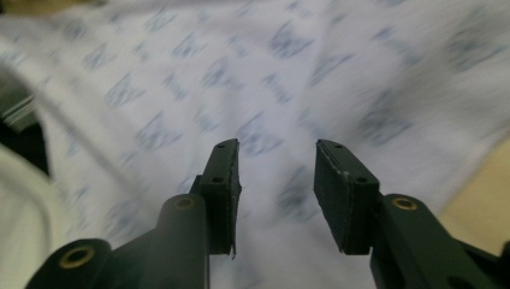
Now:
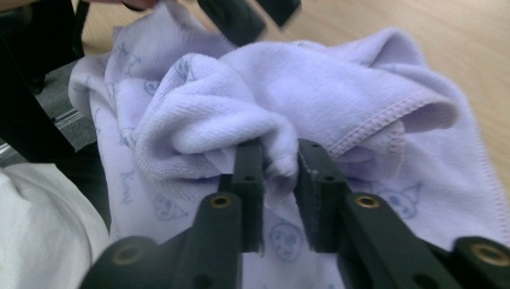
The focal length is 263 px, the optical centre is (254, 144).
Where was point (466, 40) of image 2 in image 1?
out of view
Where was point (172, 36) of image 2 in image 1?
out of view
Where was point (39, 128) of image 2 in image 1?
out of view
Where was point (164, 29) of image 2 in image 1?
out of view
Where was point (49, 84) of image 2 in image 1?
out of view
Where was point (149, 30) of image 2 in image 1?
out of view
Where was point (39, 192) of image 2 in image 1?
out of view
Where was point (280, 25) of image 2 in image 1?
out of view
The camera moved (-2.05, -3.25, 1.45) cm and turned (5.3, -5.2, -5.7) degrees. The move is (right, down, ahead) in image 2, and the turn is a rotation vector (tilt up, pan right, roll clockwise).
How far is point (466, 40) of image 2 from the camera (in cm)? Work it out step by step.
In image 1: out of view, so can't triangulate
Estimated depth ≈ 20.2 cm
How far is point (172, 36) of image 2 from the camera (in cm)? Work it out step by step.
In image 1: out of view, so can't triangulate
Estimated depth ≈ 18.3 cm
